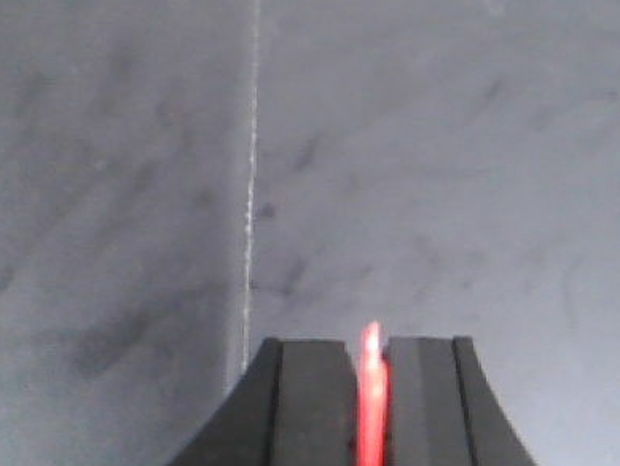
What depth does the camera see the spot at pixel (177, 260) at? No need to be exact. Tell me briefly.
Depth: 21 cm.
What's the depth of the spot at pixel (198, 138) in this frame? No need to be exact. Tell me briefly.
22 cm.
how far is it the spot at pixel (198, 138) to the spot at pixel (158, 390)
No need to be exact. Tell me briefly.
~7 cm
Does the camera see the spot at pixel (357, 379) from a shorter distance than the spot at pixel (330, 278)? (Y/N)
Y
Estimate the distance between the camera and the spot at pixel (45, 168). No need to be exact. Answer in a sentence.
I'd estimate 21 cm.
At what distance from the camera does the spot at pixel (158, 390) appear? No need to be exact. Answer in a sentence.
The depth is 20 cm.
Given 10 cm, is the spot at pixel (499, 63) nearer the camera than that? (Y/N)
N
